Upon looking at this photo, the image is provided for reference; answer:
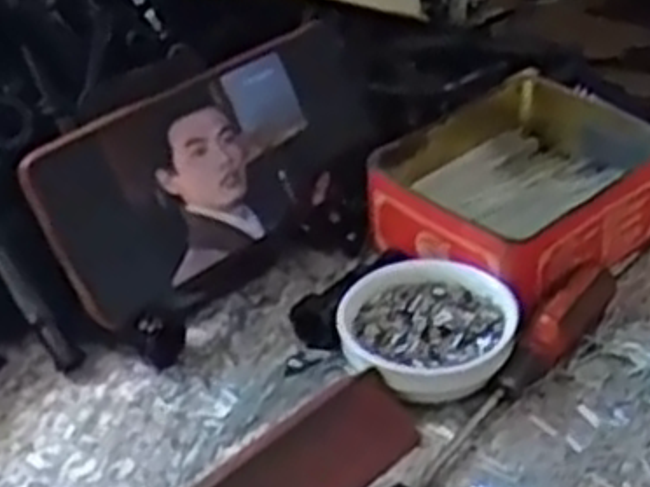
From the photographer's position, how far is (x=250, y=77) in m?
0.550

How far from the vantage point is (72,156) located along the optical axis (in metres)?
0.507

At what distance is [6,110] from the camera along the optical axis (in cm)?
55.9

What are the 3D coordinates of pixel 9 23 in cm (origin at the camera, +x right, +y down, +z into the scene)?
(-14.7, -10.3, 59.9)

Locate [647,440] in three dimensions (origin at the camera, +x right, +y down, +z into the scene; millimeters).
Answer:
(130, 79, 461)

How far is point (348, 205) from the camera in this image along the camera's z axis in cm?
58.8

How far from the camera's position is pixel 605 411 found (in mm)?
479

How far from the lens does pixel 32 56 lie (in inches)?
23.49

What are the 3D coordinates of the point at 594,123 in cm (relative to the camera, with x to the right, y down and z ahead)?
(14.1, -6.3, 61.0)

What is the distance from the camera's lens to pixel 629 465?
0.451 meters

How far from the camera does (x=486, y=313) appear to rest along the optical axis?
50.3 centimetres

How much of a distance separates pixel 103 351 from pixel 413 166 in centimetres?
16.9

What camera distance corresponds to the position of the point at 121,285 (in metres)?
0.524

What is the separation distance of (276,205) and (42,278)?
0.107 m
